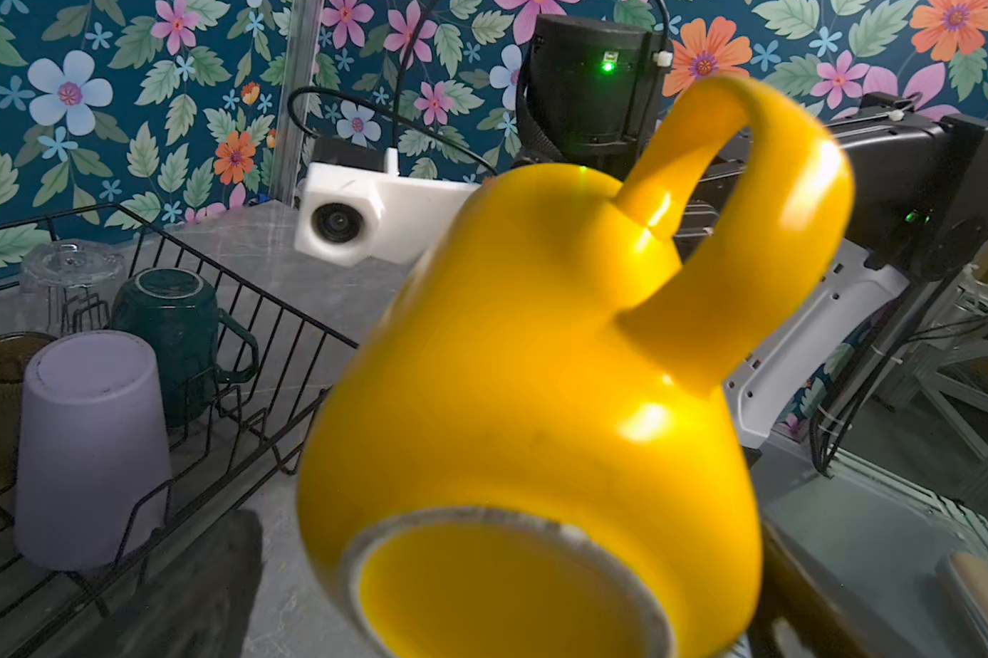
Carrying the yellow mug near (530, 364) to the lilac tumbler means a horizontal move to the left in the frame.
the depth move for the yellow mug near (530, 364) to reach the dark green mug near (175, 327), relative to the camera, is farther
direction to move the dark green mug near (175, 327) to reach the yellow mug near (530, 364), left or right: right
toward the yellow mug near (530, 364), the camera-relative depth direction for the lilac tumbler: closer
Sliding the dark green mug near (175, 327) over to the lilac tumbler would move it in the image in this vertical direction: down.
